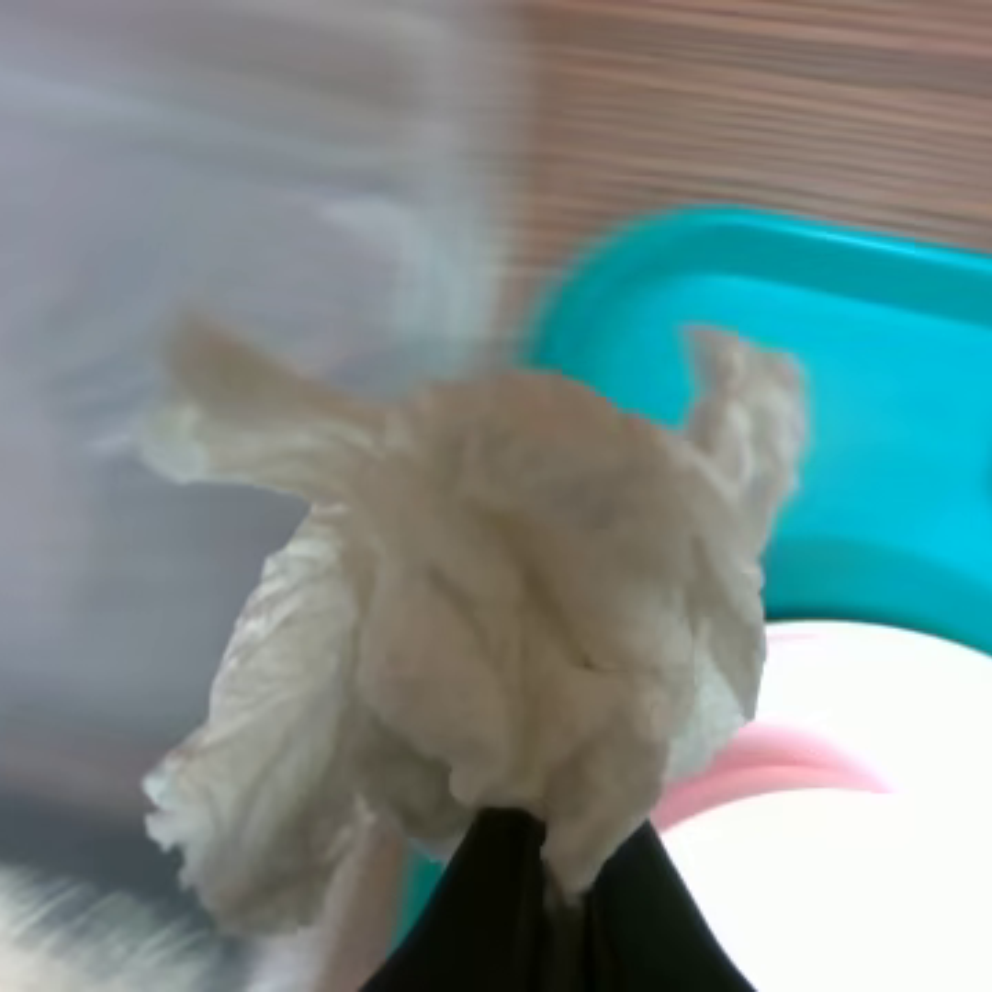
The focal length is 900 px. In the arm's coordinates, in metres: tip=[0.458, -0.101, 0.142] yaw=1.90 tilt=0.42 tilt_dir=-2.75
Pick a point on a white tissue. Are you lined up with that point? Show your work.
White tissue: pixel (497, 648)
Where the gripper would land: (578, 602)
Error right in the image: about -0.007 m
Error up in the image: about 0.017 m (measured parallel to the ground, though from here the point appears below the landing spot)
Image right, in the arm's axes = (cos(yaw), sin(yaw)) = (cos(1.90), sin(1.90)) = (-0.323, 0.946)
Image up, in the arm's axes = (-sin(yaw), cos(yaw)) = (-0.946, -0.323)
Move = error right * image right + error up * image up = -0.007 * (-0.323, 0.946) + 0.017 * (-0.946, -0.323) = (-0.014, -0.012) m
Target = tip + move = (0.458, -0.101) + (-0.014, -0.012) = (0.444, -0.113) m
Distance to move = sqrt((-0.014)^2 + (-0.012)^2) = 0.018 m
Lined up (within 0.02 m)? 0.018 < 0.02, so yes
